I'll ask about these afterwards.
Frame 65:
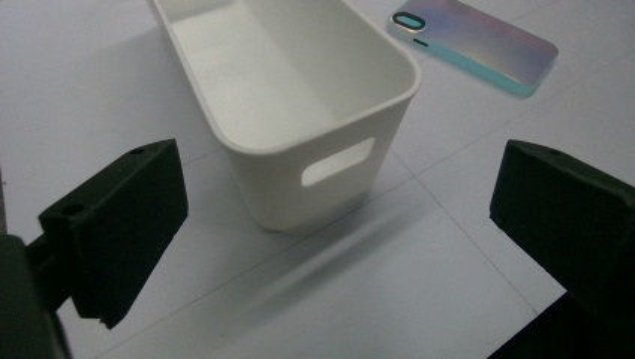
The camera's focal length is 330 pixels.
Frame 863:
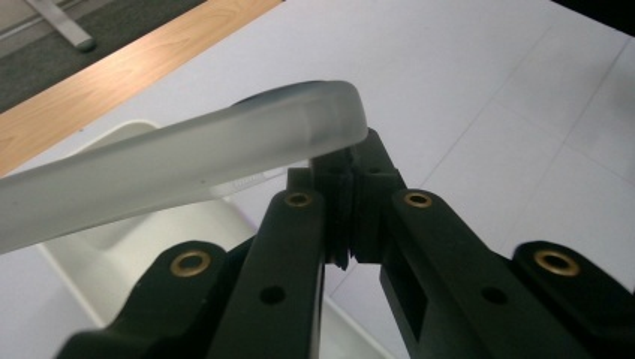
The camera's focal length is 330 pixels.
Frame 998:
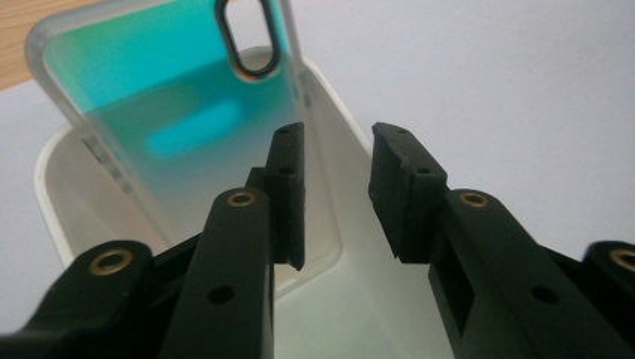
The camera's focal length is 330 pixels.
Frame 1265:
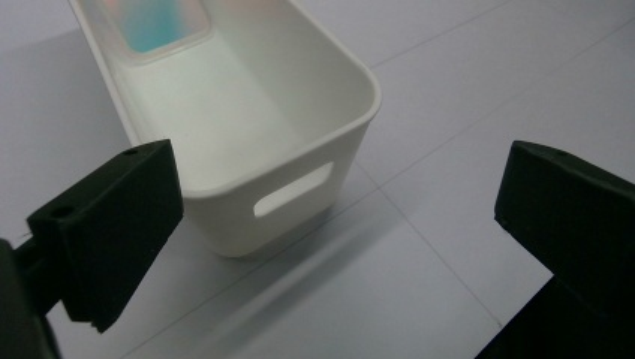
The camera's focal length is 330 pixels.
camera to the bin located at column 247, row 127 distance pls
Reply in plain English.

Looks like 237 mm.

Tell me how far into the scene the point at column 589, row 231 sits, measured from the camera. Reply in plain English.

The depth is 66 mm.

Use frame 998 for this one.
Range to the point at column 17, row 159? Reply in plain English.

Roughly 189 mm from the viewpoint.

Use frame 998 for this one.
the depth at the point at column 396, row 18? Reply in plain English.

253 mm or so.

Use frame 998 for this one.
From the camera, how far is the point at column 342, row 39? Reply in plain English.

The camera is 241 mm from the point at column 342, row 39.

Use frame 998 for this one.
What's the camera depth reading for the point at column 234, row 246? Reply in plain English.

Roughly 66 mm from the viewpoint.

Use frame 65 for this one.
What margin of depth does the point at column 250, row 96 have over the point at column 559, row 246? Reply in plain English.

Close to 195 mm.

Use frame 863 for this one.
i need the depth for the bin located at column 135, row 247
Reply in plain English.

It's about 279 mm away.

